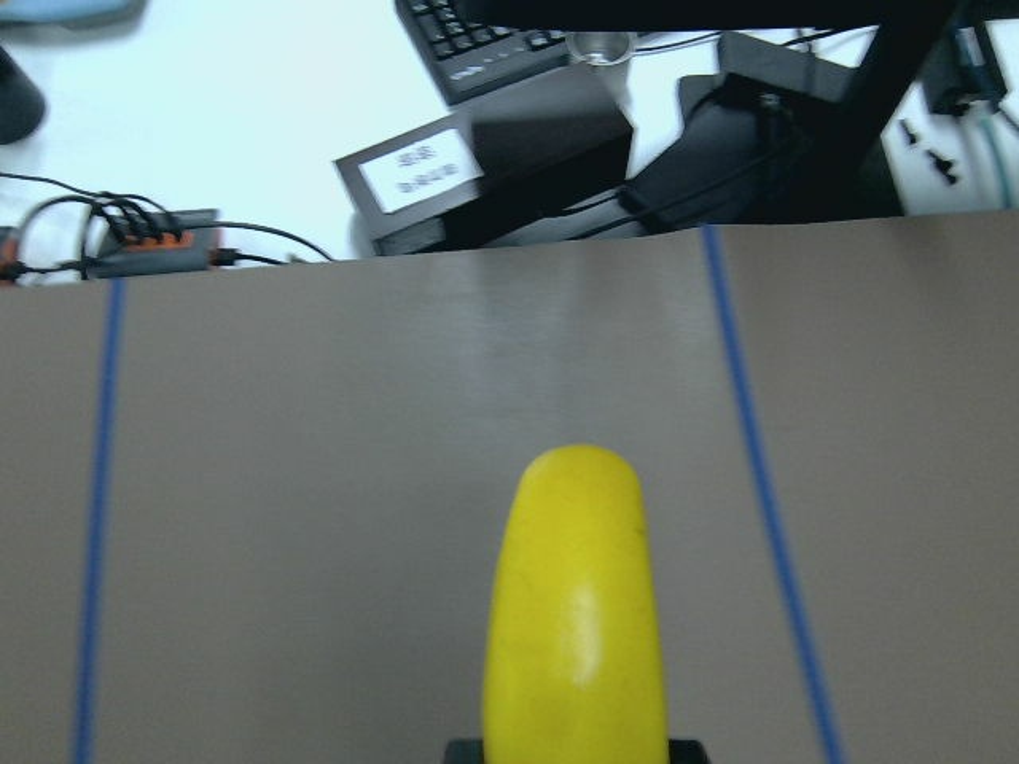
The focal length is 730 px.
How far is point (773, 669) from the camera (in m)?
0.390
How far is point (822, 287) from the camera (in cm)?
45.1
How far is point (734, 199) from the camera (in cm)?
52.8
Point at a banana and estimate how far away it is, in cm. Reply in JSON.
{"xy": [575, 685], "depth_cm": 14.4}
